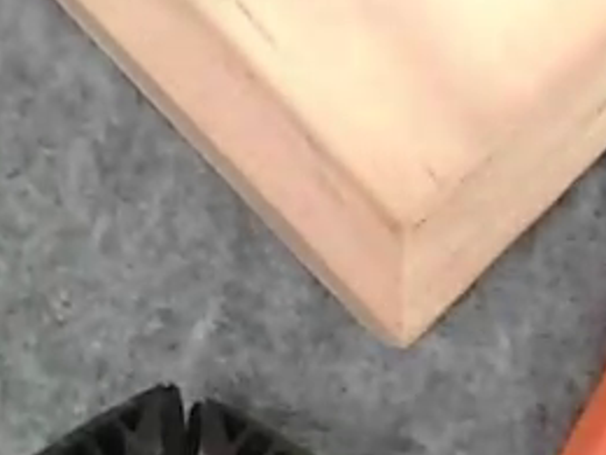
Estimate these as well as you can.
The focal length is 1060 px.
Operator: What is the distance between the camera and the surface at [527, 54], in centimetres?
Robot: Roughly 14.9 centimetres.
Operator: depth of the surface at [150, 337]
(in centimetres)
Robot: That's 13.6 centimetres.
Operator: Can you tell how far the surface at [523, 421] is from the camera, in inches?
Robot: It's 5.8 inches away.
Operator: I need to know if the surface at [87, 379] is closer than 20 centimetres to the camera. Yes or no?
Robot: yes
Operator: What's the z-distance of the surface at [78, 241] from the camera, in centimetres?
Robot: Somewhere near 13.5 centimetres.
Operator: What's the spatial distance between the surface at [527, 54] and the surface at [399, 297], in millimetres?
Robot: Approximately 40 millimetres.
